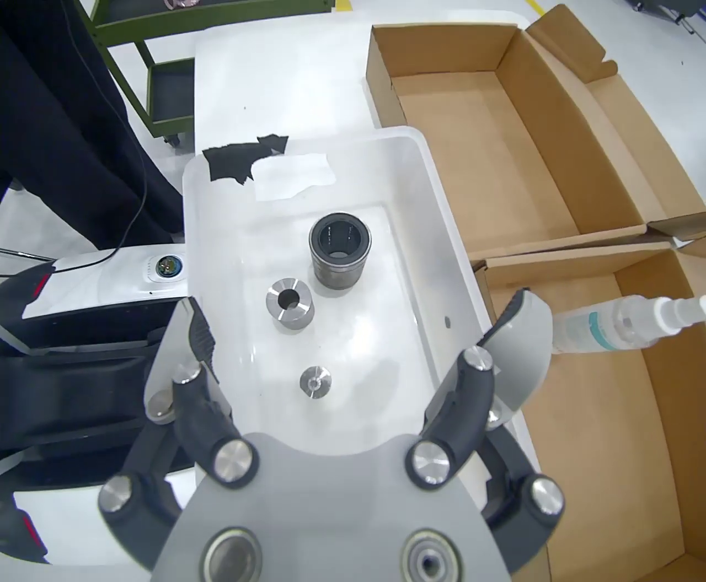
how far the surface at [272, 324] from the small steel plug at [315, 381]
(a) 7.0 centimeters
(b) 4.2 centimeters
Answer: (a)
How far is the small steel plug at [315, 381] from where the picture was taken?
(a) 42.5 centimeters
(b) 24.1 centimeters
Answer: (b)
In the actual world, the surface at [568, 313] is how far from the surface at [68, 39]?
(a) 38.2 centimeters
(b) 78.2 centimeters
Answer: (b)
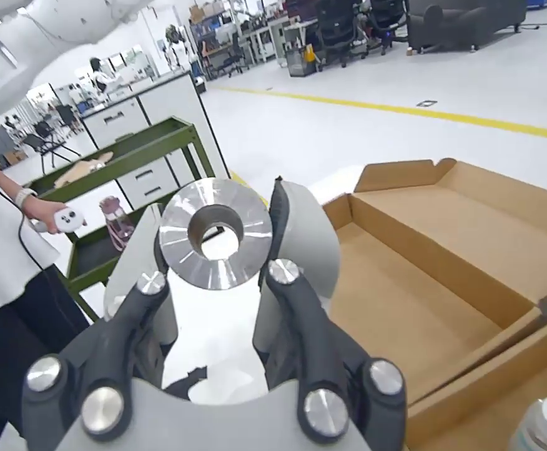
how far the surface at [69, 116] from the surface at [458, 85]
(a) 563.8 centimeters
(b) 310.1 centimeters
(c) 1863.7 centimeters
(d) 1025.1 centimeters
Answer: (a)
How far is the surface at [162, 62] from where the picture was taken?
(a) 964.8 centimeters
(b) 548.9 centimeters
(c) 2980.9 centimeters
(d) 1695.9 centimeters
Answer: (b)
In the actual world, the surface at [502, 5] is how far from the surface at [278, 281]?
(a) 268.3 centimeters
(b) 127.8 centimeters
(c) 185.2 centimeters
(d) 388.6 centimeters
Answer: (d)
